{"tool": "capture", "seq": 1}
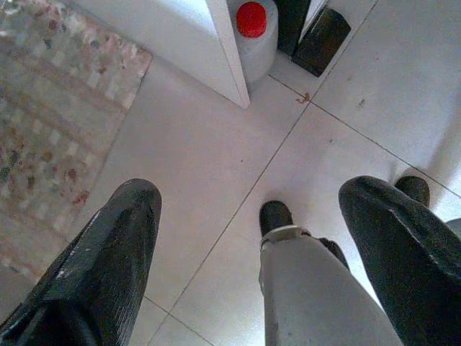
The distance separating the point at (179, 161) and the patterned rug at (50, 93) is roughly 35 cm.
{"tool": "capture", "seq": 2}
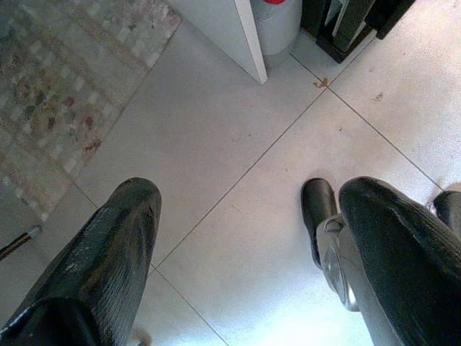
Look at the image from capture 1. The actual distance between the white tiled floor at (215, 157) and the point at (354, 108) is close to 31 cm.
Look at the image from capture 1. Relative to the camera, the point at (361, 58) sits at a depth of 60 cm.
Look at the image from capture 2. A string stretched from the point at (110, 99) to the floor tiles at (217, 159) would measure 31 cm.
